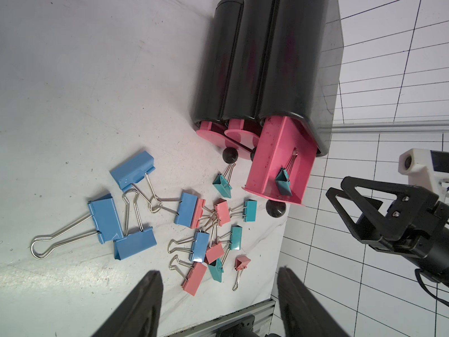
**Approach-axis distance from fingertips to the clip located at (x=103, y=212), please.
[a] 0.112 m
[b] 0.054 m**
a

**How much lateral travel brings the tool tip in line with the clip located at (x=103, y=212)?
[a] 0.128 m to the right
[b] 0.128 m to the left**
b

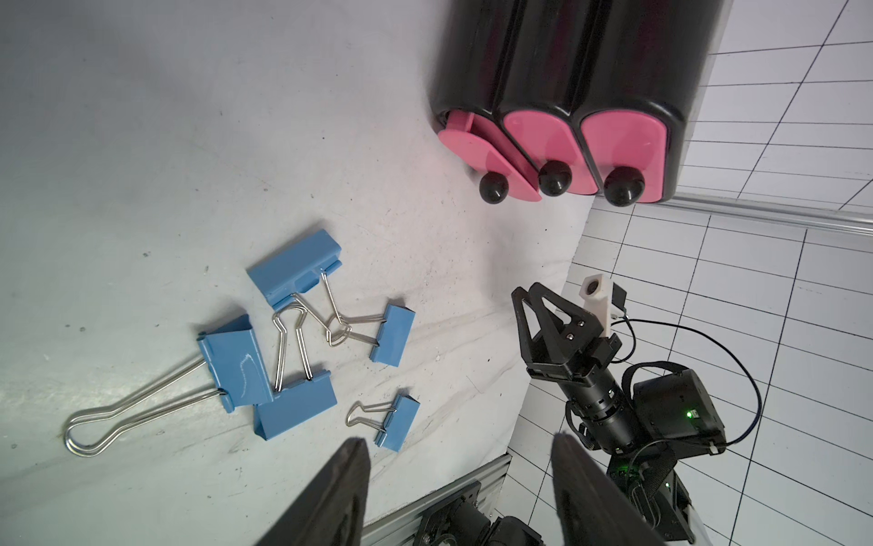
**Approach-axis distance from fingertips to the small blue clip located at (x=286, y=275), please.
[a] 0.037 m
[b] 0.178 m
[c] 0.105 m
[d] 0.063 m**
c

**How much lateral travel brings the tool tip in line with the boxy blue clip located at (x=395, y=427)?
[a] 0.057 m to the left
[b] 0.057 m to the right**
a

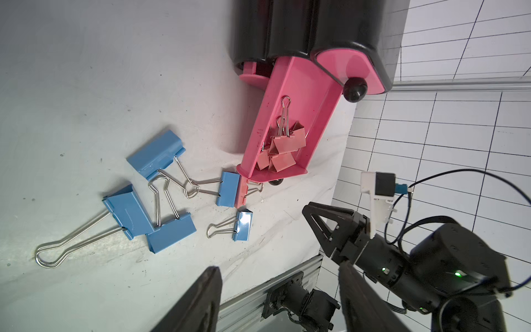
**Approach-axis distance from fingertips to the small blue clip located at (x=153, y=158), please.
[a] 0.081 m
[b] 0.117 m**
b

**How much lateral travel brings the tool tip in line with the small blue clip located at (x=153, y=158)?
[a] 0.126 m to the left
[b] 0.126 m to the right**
a

